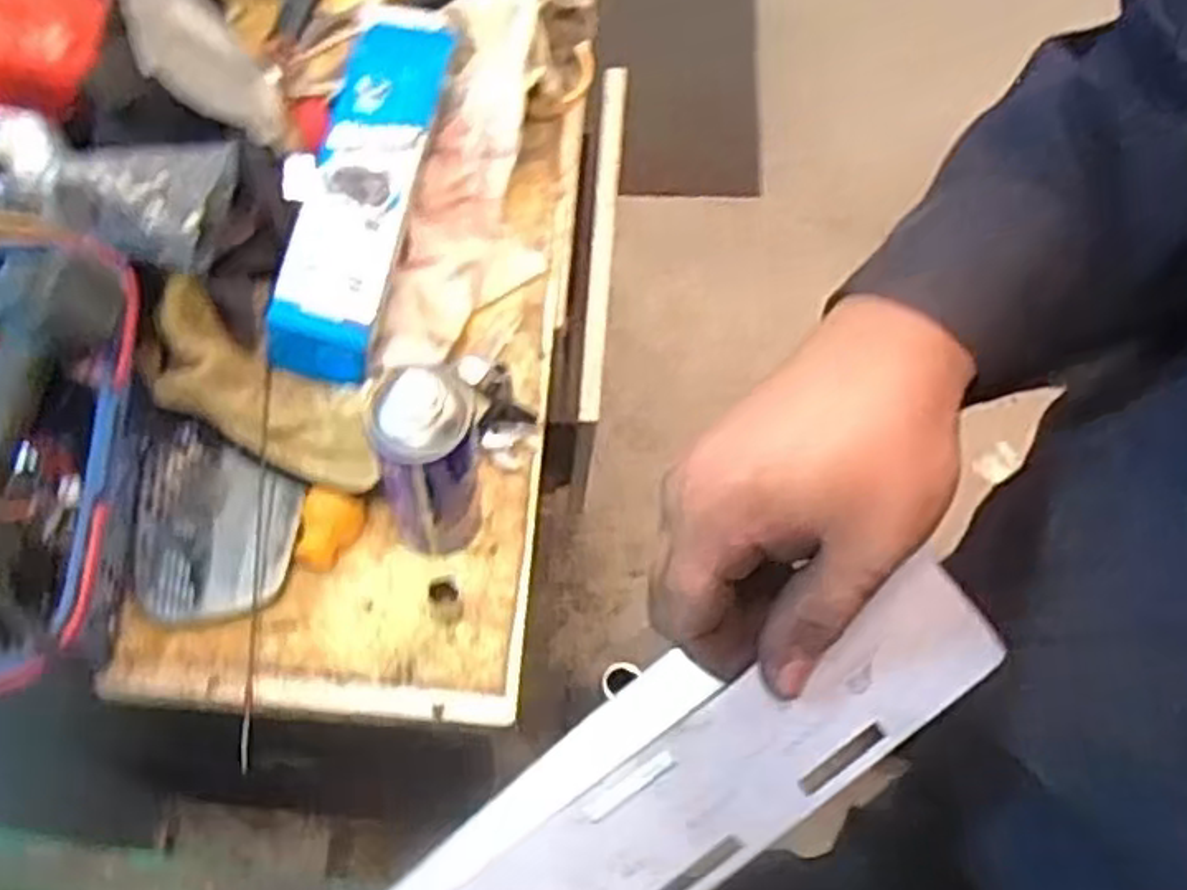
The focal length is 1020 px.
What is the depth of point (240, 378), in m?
0.722
